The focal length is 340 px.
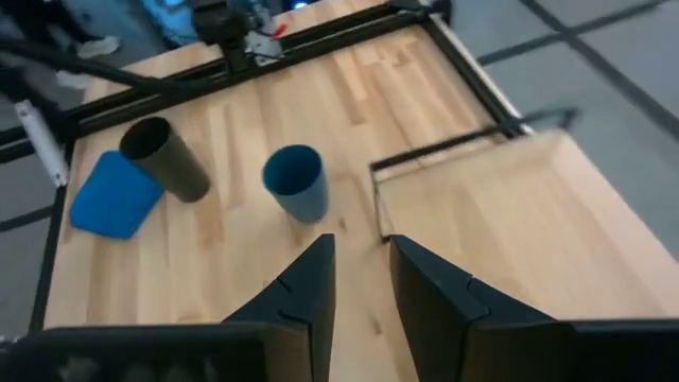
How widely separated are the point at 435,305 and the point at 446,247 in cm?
23.8

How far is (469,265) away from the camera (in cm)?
28.9

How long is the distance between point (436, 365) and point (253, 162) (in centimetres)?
53.7

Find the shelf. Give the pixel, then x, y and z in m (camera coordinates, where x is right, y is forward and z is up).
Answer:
[509, 224], at (0.151, 0.301, -0.029)

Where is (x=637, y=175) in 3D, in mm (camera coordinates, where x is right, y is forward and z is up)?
(1159, 1325, 58)

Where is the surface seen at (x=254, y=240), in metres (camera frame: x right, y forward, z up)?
(-0.120, 0.503, -0.072)

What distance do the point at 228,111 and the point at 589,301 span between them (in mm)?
603

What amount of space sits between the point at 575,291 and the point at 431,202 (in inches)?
5.17

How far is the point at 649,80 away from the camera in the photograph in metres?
1.559

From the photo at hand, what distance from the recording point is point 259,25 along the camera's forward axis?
2.190 ft

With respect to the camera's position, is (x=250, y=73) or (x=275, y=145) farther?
(x=250, y=73)

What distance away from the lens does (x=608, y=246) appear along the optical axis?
27.9cm

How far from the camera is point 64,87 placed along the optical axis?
214.2 cm

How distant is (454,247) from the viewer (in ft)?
0.978

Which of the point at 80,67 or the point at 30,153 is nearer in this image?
the point at 80,67

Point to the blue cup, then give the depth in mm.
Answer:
(294, 184), 502 mm

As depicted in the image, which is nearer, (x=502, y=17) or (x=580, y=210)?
(x=580, y=210)

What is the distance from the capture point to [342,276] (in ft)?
1.490

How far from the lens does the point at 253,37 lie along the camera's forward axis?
65.3 centimetres

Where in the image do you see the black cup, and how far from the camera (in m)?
(164,159), 0.456 m
